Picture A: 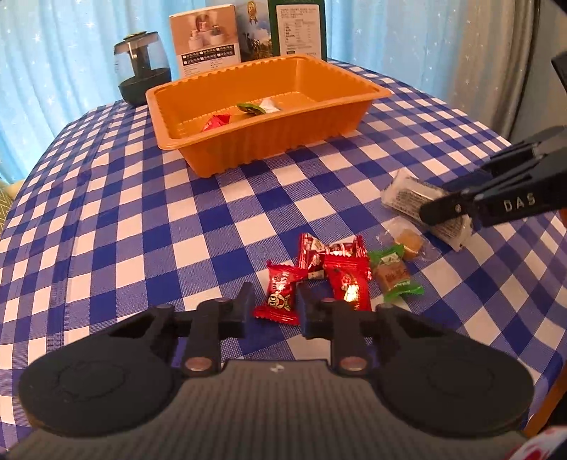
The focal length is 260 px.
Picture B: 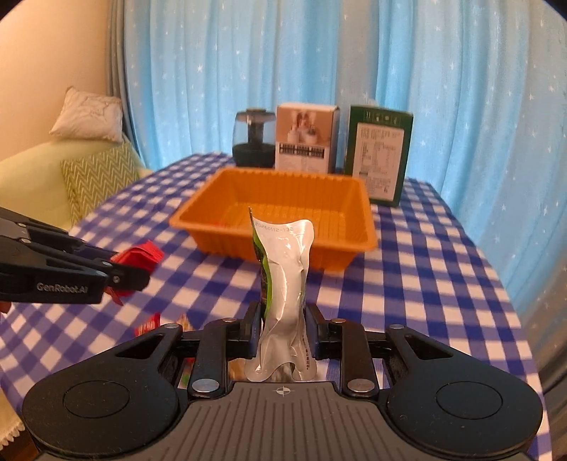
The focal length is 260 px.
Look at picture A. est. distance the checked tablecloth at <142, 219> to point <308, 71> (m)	0.346
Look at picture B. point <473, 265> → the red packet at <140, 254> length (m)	0.479
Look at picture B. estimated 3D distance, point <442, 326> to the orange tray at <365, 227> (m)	0.166
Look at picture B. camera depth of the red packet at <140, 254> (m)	0.188
